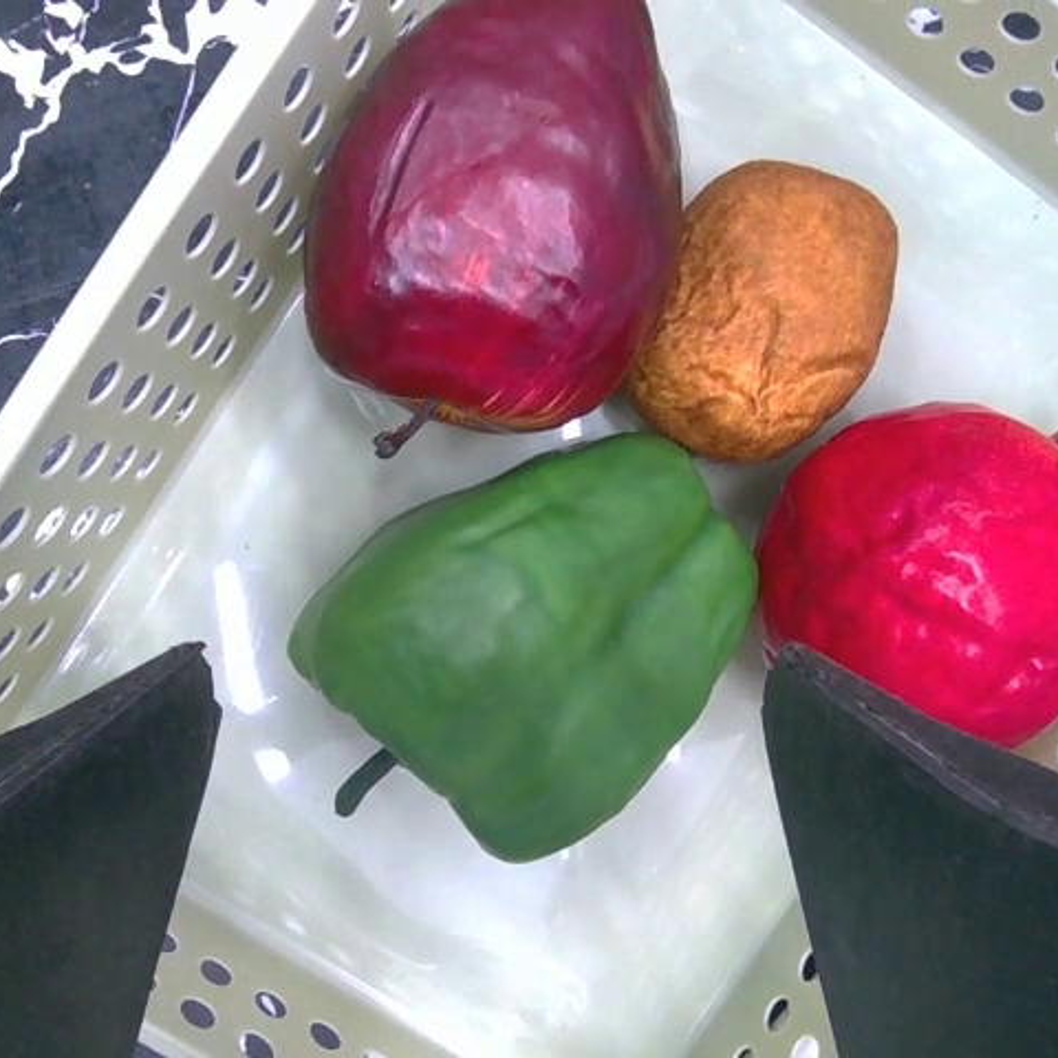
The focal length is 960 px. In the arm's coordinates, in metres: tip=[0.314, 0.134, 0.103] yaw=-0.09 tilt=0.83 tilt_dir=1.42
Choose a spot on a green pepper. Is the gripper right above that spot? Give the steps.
Green pepper: pixel (521, 633)
Where the gripper would land: (445, 635)
Gap right in the image ≈ 0.014 m
Gap up in the image ≈ -0.001 m
Image right, in the arm's axes = (cos(yaw), sin(yaw)) = (cos(-0.09), sin(-0.09)) = (0.996, -0.090)
Image up, in the arm's axes = (-sin(yaw), cos(yaw)) = (0.090, 0.996)
Move = gap right × image right + gap up × image up = 0.014 × (0.996, -0.090) + (-0.001) × (0.090, 0.996) = (0.014, -0.002) m
New position = tip + move = (0.314, 0.134) + (0.014, -0.002) = (0.328, 0.132) m
Length of the move = √(0.014² + (-0.002)²) = 0.014 m
Lined up (within 0.02 m)? 0.014 < 0.02, so yes
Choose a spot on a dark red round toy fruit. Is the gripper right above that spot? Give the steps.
Dark red round toy fruit: pixel (942, 541)
Where the gripper would land: (445, 635)
Gap right in the image ≈ 0.092 m
Gap up in the image ≈ 0.015 m
Image right, in the arm's axes = (cos(yaw), sin(yaw)) = (cos(-0.09), sin(-0.09)) = (0.996, -0.090)
Image up, in the arm's axes = (-sin(yaw), cos(yaw)) = (0.090, 0.996)
Move = gap right × image right + gap up × image up = 0.092 × (0.996, -0.090) + 0.015 × (0.090, 0.996) = (0.093, 0.007) m
New position = tip + move = (0.314, 0.134) + (0.093, 0.007) = (0.407, 0.141) m
Length of the move = √(0.093² + 0.007²) = 0.093 m
Lined up (within 0.02 m)? 0.093 ≥ 0.02, so no
